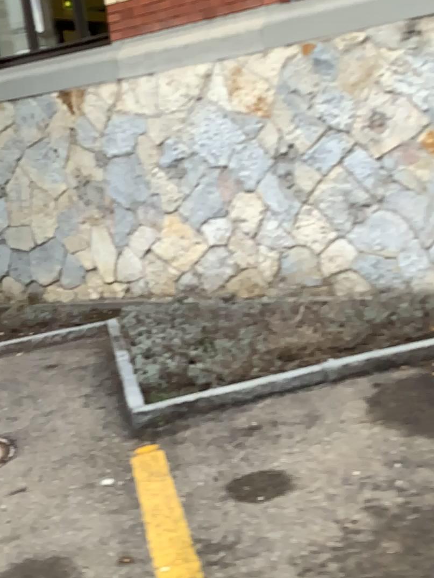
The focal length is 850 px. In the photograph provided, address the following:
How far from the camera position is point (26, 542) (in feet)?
10.4

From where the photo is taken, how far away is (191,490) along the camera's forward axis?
3361mm

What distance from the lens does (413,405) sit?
150 inches

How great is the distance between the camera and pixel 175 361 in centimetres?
458

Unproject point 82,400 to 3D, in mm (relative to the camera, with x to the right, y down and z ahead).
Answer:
(-742, 616, 4766)

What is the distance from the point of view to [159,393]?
446 cm

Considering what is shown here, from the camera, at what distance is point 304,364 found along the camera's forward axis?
4566 millimetres

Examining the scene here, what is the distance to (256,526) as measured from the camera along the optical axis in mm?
2978

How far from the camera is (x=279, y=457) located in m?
3.51

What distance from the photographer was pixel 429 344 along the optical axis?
14.8 ft
